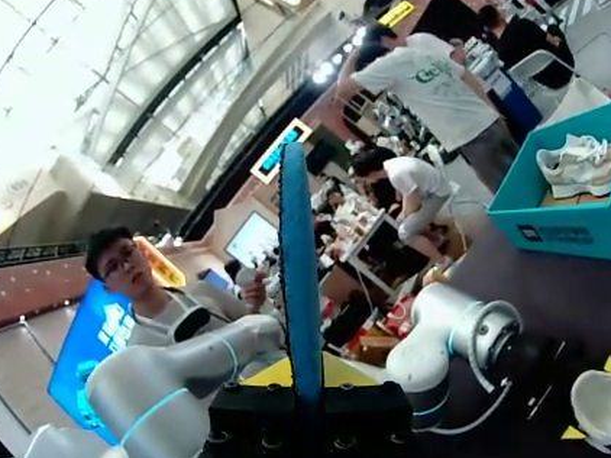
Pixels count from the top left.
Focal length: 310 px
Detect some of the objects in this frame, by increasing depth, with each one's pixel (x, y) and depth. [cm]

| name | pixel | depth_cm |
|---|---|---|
| blue sign | [102, 326] | 113.3 |
| white chair | [546, 100] | 194.2 |
| white chair | [468, 202] | 280.4 |
| monitor | [256, 236] | 765.3 |

